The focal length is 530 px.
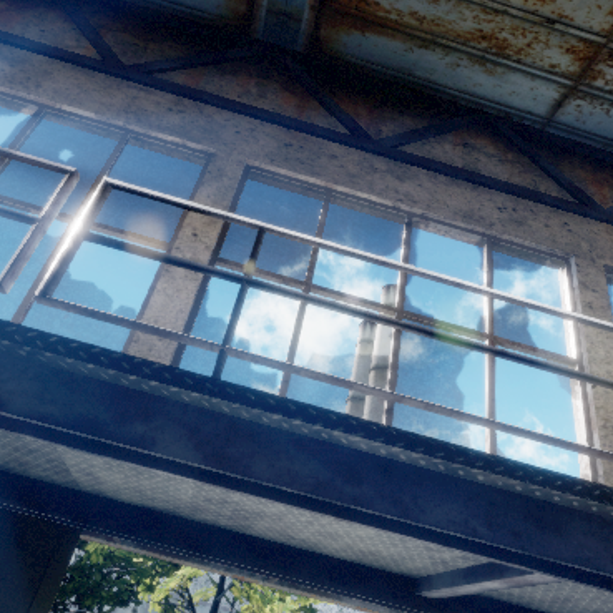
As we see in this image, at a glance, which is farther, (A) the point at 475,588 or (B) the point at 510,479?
(A) the point at 475,588

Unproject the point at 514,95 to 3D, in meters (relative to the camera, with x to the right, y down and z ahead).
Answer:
(2.61, -2.67, 6.63)

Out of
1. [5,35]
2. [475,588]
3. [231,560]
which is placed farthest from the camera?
[5,35]

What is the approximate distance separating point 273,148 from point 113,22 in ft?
8.91

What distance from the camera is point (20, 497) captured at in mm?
3261

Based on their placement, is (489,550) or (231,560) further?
(231,560)

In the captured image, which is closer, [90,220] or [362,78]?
[90,220]

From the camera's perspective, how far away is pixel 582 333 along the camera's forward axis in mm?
5427

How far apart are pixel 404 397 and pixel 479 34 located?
19.0 ft

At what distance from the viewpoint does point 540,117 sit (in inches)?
268

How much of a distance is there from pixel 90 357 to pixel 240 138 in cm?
461

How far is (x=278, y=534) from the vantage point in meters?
3.22

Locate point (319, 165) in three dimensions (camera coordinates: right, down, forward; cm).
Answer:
(14, -157, 580)

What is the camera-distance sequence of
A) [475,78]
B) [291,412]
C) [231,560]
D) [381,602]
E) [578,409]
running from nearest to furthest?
1. [291,412]
2. [231,560]
3. [381,602]
4. [578,409]
5. [475,78]

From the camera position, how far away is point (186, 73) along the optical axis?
611 cm

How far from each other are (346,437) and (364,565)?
2211mm

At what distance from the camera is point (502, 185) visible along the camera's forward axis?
6.19m

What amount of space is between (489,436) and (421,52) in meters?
4.57

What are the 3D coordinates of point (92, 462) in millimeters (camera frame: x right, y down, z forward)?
(-1067, 767, 2657)

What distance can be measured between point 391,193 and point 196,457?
4.69m

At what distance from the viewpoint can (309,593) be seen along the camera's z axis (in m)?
5.31

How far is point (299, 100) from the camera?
6.30 meters

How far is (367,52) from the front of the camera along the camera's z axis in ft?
21.4
